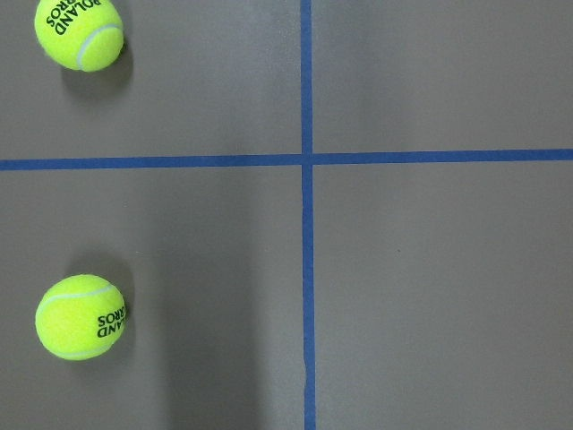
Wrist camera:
does the spot at pixel column 555, row 362 exceed 80 cm in distance from the camera
True or false? false
What distance separates the spot at pixel column 418, row 20 from the spot at pixel column 408, row 167? ~13.7 cm
i need the depth for the spot at pixel column 144, row 109 About 38.6 cm.
the depth at the spot at pixel column 560, row 116? The depth is 37.2 cm.
Can you tell how far the spot at pixel column 526, row 220 is from the camera? 37.0 cm or so.
Quick one: depth of the spot at pixel column 418, row 20? The camera is 37.9 cm from the spot at pixel column 418, row 20.
